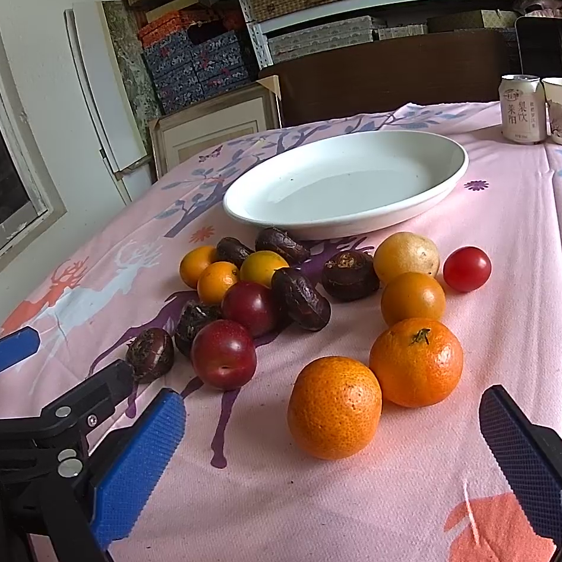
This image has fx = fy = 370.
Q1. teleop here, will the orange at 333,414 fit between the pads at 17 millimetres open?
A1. no

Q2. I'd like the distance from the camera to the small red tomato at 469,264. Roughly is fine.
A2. 218 millimetres

